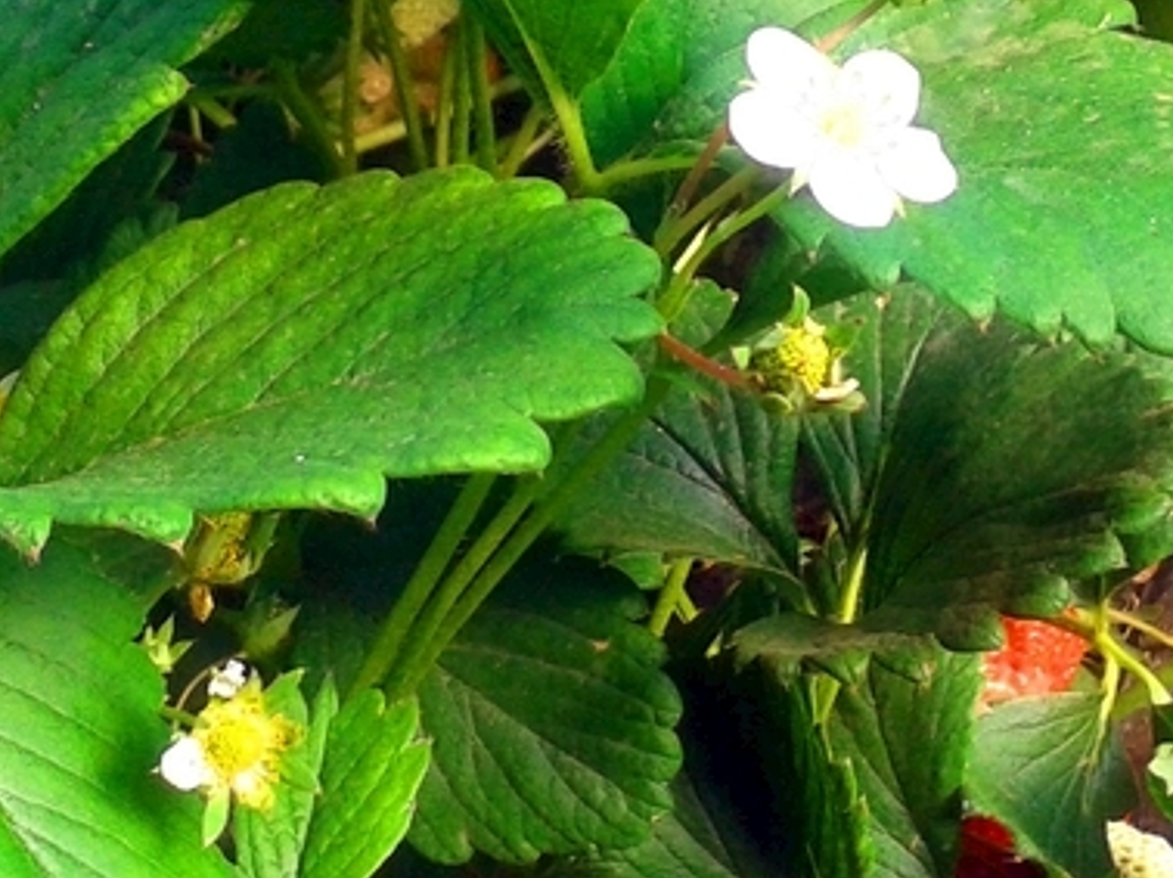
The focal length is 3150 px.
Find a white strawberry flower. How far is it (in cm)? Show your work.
Position in the image: (839, 128)
Opposite edges: (749, 69), (944, 197)
Size in pixels = √((944 - 749)² + (197 - 69)²) = 233 px
Physical size ≈ 2.5 cm
Depth = focal length × physical size / size in pixels = 3150 × 2.5 / 233 = 33.8 cm
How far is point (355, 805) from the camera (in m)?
0.37
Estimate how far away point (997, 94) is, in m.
0.35
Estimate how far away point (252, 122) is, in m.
0.47
